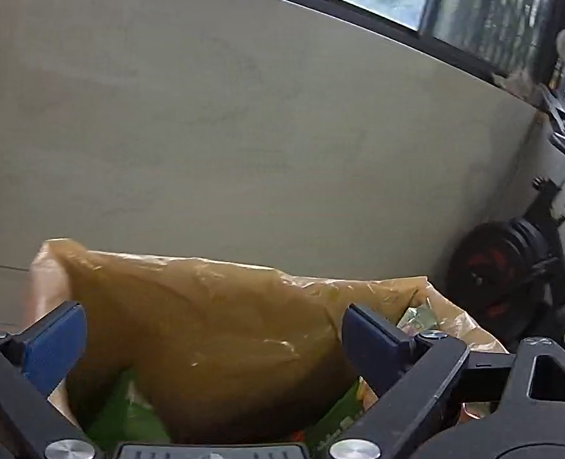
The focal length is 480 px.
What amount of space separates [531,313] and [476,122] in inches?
29.33

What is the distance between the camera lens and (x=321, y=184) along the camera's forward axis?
5.300 ft

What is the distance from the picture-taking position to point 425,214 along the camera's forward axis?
1.85 metres

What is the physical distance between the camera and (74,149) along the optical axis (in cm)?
125.1

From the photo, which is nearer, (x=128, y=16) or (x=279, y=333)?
(x=279, y=333)

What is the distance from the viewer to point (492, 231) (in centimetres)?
172.8

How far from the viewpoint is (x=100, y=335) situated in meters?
0.30

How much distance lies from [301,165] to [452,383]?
1.49 metres

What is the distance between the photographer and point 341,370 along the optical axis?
0.39m

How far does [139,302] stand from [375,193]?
148.6 centimetres

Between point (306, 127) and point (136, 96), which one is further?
point (306, 127)

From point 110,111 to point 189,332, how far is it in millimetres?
1084

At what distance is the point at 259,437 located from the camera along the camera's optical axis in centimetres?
38.0

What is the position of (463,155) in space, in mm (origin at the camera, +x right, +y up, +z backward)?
(719, 276, -1798)

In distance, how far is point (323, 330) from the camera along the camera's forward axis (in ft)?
1.20

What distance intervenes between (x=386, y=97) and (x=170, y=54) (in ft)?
2.41

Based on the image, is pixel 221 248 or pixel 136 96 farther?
pixel 221 248

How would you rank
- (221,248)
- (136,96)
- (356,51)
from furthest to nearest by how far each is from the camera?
(221,248) > (356,51) > (136,96)

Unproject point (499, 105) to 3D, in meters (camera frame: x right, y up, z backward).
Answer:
(0.888, 0.472, -1.763)

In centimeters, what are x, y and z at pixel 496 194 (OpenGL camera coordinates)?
(93.6, 13.6, -196.2)

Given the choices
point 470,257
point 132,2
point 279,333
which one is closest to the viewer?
point 279,333

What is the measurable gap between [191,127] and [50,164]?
0.42 meters

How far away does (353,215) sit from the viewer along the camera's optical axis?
68.03 inches
